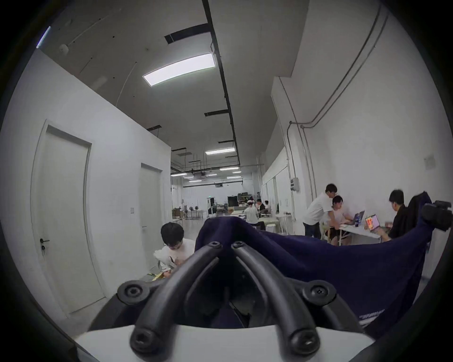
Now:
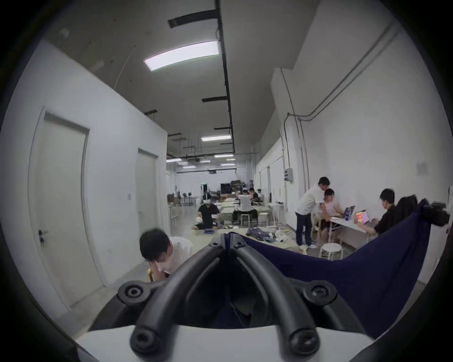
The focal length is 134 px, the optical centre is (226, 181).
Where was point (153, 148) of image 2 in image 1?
[157, 163]
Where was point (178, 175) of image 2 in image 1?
[185, 189]
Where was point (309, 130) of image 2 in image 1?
[313, 137]
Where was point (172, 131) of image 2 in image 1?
[177, 146]
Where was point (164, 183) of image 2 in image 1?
[168, 197]
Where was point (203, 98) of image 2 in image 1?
[205, 112]
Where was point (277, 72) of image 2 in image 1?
[276, 81]
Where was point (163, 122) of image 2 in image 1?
[167, 137]
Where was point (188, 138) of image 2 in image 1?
[193, 152]
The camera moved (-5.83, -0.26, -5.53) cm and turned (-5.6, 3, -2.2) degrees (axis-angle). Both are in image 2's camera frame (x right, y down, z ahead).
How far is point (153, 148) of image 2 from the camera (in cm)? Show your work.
In image 1: (157, 163)
Lens distortion: too large to triangulate
Estimated depth ≈ 284.6 cm
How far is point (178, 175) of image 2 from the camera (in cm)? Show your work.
In image 1: (185, 189)
Lens distortion: small
Without the rotation = (185, 189) rotated by (5.6, -3, 2.2) degrees = (177, 174)
Shift in x = 177 − 178 = -1 px, too small to triangulate
Estimated depth ≈ 814.9 cm
